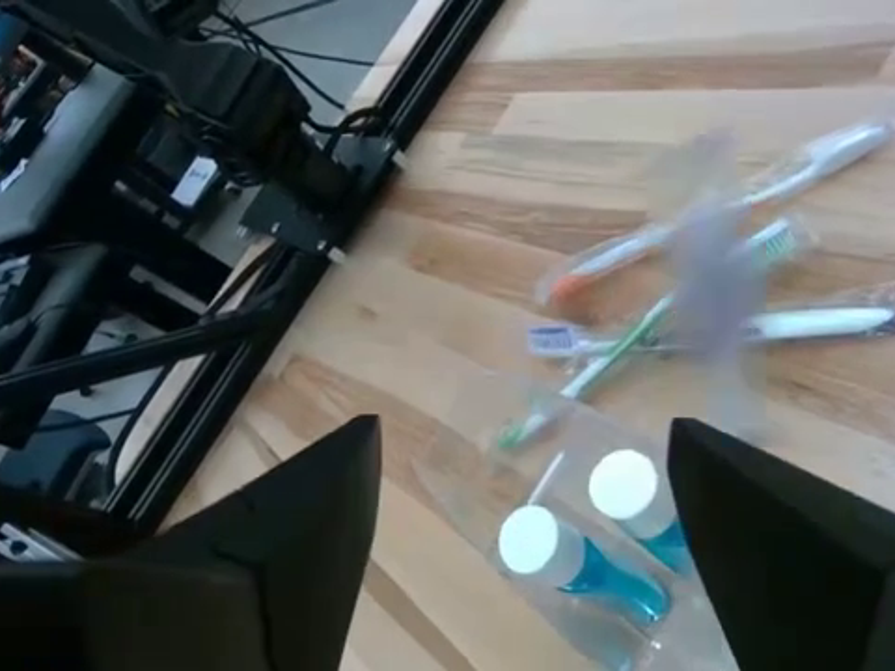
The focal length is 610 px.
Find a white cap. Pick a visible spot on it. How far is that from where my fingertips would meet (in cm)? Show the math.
Where the fingertips would meet: at (526, 442), depth ~ 10.9 cm
White cap: at (539, 543), depth ~ 19.7 cm
Forward = object depth - fingertip depth = 19.7 - 10.9 = 8.8 cm
Right of the fingertips ~ 1.3 cm
Down from the fingertips ~ 4.8 cm
Distance = sqrt(forward**2 + right**2 + down**2) = sqrt(8.8**2 + 1.3**2 + 4.8**2) = 10.1 cm
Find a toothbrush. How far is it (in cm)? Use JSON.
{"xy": [776, 243], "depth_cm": 29.8}
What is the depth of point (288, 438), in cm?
47.0
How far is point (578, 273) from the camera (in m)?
0.36
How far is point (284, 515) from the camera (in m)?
0.07
